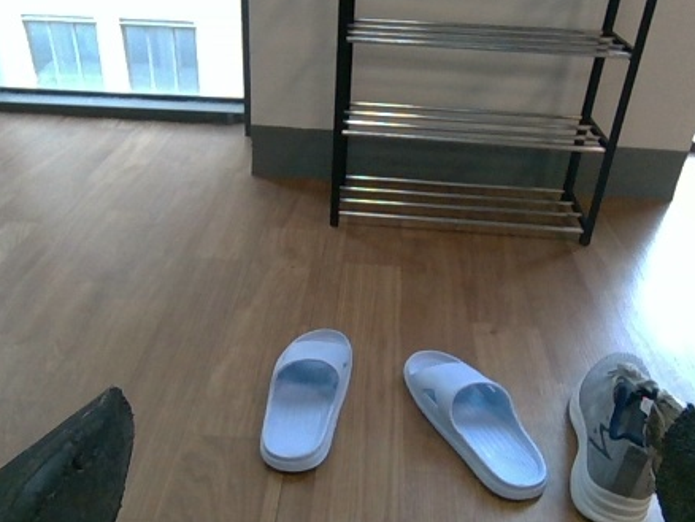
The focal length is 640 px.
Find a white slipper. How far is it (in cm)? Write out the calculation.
Location: (470, 410)
Edges: (452, 445), (508, 396)
Span in the image = √((508 - 452)² + (445 - 396)²) = 74 px
Actual span ≈ 9.1 cm
Depth = focal length × actual span / span in the image = 640 × 9.1 / 74 = 78.7 cm
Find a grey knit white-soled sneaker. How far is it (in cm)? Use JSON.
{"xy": [610, 475], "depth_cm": 63.7}
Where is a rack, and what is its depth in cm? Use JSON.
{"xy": [360, 197], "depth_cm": 130.3}
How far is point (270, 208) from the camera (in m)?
1.27
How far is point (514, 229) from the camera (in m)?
1.20
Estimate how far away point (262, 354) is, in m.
0.90
